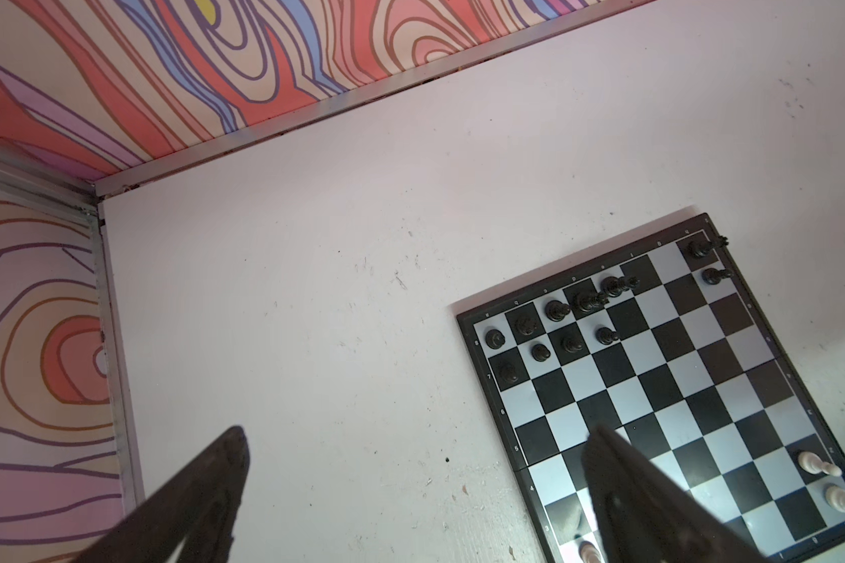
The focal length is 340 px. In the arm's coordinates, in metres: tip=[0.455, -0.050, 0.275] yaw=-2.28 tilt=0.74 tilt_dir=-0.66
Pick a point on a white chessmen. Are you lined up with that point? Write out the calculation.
White chessmen: at (809, 460)
Going straight down, the gripper lands at: (421, 381)
Offset right in the picture ~ 0.340 m
Offset up in the picture ~ -0.063 m
Picture right, in the arm's axes = (cos(yaw), sin(yaw)) = (cos(-2.28), sin(-2.28)) = (-0.651, -0.759)
Picture up, in the arm's axes = (-sin(yaw), cos(yaw)) = (0.759, -0.651)
Move = offset right * picture right + offset up * picture up = 0.340 * (-0.651, -0.759) + (-0.063) * (0.759, -0.651) = (-0.269, -0.217) m
Target = tip + move = (0.455, -0.050) + (-0.269, -0.217) = (0.186, -0.267) m
Length of the move = sqrt((-0.269)**2 + (-0.217)**2) = 0.346 m
Lined up (within 0.02 m)? 0.346 >= 0.02, so no
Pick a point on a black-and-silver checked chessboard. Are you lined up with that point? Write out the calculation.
Black-and-silver checked chessboard: at (694, 387)
Going straight down, the gripper lands at: (421, 381)
Offset right in the picture ~ 0.256 m
Offset up in the picture ~ -0.005 m
Picture right, in the arm's axes = (cos(yaw), sin(yaw)) = (cos(-2.28), sin(-2.28)) = (-0.651, -0.759)
Picture up, in the arm's axes = (-sin(yaw), cos(yaw)) = (0.759, -0.651)
Move = offset right * picture right + offset up * picture up = 0.256 * (-0.651, -0.759) + (-0.005) * (0.759, -0.651) = (-0.170, -0.191) m
Target = tip + move = (0.455, -0.050) + (-0.170, -0.191) = (0.285, -0.241) m
Length of the move = sqrt((-0.170)**2 + (-0.191)**2) = 0.256 m
Lined up (within 0.02 m)? 0.256 >= 0.02, so no
